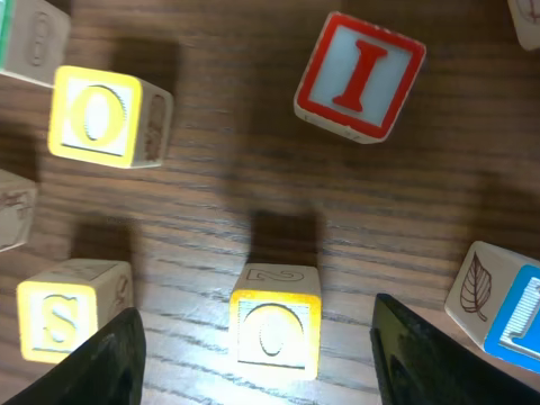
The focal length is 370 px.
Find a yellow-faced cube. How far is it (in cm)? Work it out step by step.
Position in the image: (111, 110)
Opposite edges: (51, 110), (169, 128)
Apparent size = √((169 − 51)² + (128 − 110)²) = 119 px
Actual size ≈ 4.0 cm
Depth = focal length × actual size ÷ apparent size = 370 × 4.0 ÷ 119 = 12.4 cm
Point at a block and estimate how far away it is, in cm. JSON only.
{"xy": [527, 309], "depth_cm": 10.6}
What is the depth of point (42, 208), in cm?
15.7
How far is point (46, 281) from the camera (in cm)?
12.8
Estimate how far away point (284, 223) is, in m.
0.14
